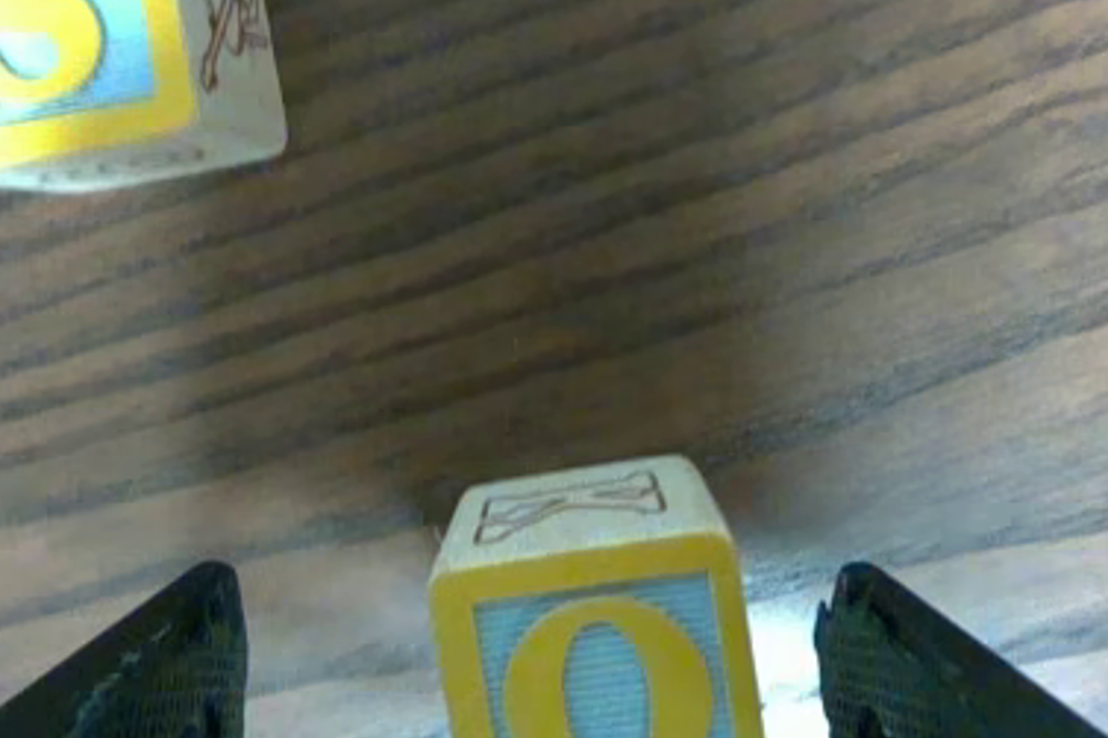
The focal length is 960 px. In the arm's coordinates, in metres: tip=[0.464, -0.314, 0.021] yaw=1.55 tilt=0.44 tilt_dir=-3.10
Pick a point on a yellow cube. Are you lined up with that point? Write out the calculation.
Yellow cube: pixel (592, 642)
Where the gripper would land: (515, 618)
Gap right in the picture ≈ 0.008 m
Gap up in the picture ≈ -0.001 m
Picture right, in the arm's axes = (cos(yaw), sin(yaw)) = (cos(1.55), sin(1.55)) = (0.021, 1.000)
Picture up, in the arm's axes = (-sin(yaw), cos(yaw)) = (-1.000, 0.021)
Move = gap right * picture right + gap up * picture up = 0.008 * (0.021, 1.000) + (-0.001) * (-1.000, 0.021) = (0.001, 0.008) m
New position = tip + move = (0.464, -0.314) + (0.001, 0.008) = (0.465, -0.306) m
Length of the move = sqrt(0.001^2 + 0.008^2) = 0.008 m
Lined up (within 0.02 m)? 0.008 < 0.02, so yes
